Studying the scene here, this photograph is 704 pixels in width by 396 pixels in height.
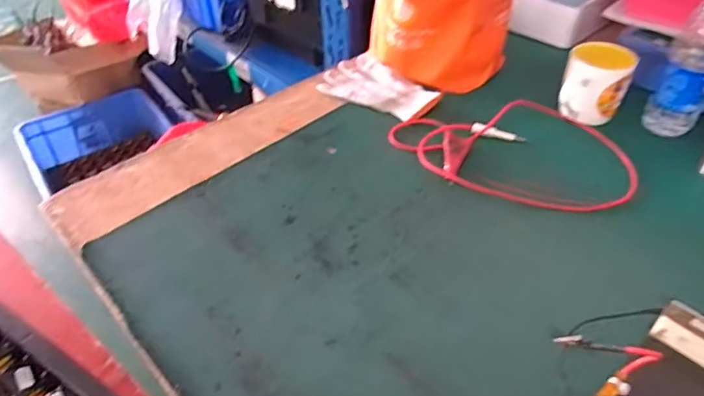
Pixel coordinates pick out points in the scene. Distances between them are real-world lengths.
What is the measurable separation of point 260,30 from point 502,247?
36.45 inches

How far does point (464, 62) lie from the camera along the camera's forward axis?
786mm

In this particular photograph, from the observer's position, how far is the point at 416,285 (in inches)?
21.11

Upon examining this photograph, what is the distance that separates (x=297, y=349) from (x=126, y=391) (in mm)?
171

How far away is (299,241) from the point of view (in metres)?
0.585

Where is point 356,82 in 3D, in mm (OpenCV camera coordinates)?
(8, -183, 823)

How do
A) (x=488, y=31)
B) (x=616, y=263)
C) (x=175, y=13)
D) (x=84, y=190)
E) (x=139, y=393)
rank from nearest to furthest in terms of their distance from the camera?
(x=139, y=393), (x=616, y=263), (x=84, y=190), (x=488, y=31), (x=175, y=13)

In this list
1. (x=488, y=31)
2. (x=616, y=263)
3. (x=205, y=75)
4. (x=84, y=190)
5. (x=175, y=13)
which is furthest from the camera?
(x=205, y=75)

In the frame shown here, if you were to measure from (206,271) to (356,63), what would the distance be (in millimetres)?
460

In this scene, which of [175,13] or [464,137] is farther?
[175,13]

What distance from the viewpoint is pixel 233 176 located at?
26.40 inches

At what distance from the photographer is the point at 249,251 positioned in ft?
1.909

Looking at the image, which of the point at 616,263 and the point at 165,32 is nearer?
the point at 616,263

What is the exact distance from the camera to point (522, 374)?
450 mm

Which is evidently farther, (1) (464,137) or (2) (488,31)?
(2) (488,31)

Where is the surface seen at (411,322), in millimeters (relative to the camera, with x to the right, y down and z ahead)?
(58, 121, 502)

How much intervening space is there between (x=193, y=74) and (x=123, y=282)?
148.1 cm

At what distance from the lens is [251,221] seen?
608 millimetres

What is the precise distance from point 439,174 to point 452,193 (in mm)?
32

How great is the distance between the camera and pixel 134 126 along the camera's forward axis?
1.817 metres

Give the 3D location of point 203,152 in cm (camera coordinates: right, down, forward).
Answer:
(-20.1, -6.1, 70.2)

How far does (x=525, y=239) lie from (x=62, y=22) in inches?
81.74

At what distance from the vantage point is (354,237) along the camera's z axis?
0.587m
